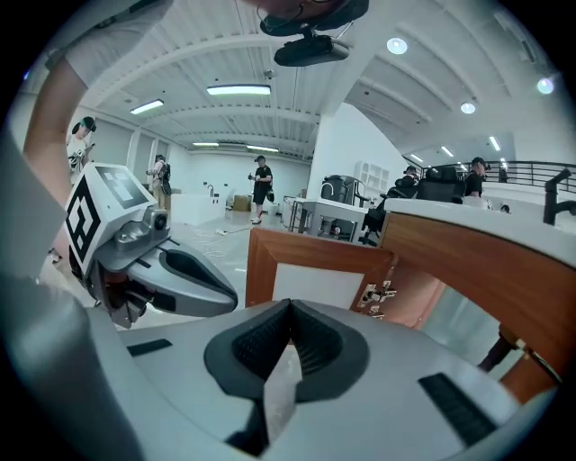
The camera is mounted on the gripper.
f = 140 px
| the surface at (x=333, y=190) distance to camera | 2.39 m |
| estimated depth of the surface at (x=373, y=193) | 3.57 m |
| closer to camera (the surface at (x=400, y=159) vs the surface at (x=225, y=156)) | the surface at (x=400, y=159) |
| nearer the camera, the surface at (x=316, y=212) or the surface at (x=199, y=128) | the surface at (x=316, y=212) |
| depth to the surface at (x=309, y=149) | 4.65 m |
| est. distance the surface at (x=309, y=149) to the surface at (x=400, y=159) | 3.21 m |
